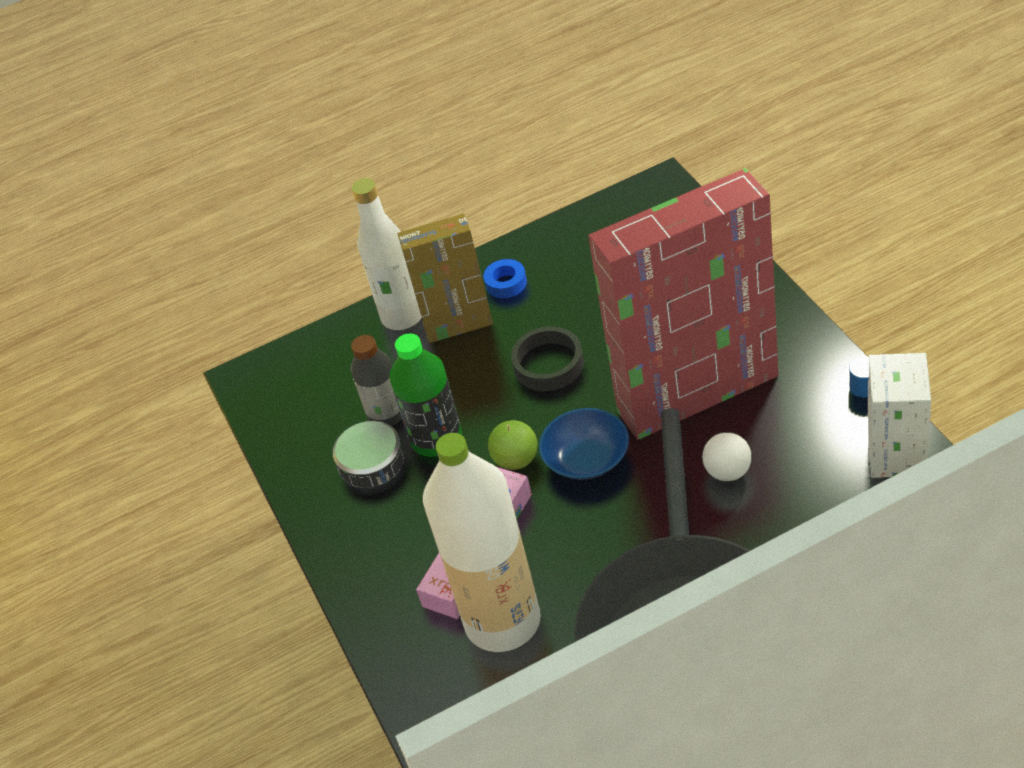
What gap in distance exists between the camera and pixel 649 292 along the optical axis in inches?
68.41

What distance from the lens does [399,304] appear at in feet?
6.77

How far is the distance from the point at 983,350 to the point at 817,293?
0.32 m

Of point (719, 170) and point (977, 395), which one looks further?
point (719, 170)

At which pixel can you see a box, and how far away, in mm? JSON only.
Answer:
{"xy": [446, 277], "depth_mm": 1996}

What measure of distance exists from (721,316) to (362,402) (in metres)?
0.47

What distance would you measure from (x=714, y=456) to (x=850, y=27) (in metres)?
1.87

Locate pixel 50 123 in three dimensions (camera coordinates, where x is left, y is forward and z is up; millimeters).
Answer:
(1079, 3627, 609)

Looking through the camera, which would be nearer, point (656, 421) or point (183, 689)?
point (656, 421)

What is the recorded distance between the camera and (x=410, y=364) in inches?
72.42

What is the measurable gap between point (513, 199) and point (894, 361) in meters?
1.54

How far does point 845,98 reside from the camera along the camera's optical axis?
3.23 metres

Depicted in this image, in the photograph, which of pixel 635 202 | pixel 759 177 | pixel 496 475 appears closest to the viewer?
pixel 496 475

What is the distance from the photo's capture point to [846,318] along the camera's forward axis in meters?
2.82

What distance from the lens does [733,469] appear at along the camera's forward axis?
5.913 feet

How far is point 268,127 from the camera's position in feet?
11.42

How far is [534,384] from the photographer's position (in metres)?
1.98

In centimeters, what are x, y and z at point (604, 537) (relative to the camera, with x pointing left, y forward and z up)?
(-10.8, 181.2, -17.9)
